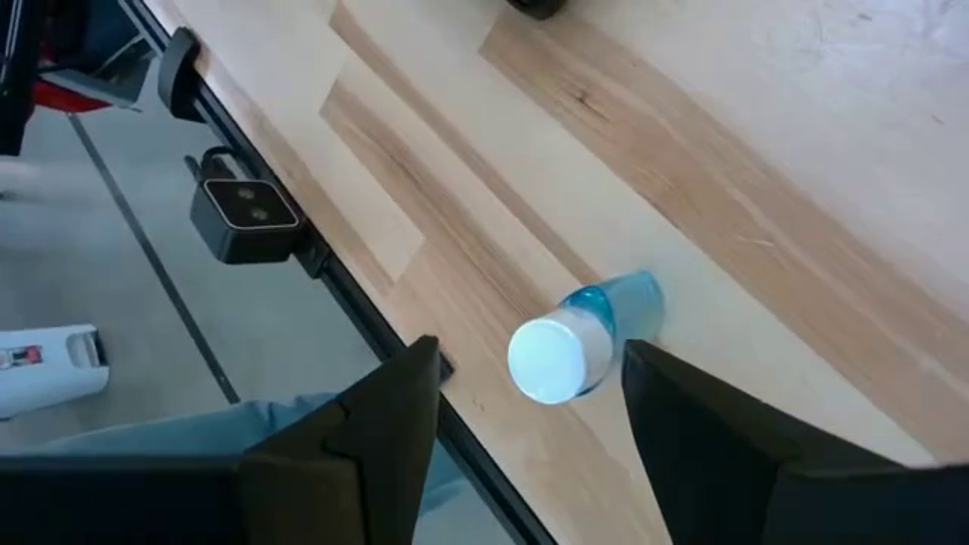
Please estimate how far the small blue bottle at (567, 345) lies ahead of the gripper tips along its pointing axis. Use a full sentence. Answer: In the pointing direction, the distance still to close between the jaws and the small blue bottle at (567, 345) is 1.4 cm.
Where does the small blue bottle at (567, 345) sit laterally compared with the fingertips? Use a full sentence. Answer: The sideways correction needed to align the end effector with the small blue bottle at (567, 345) is 1.0 cm right.
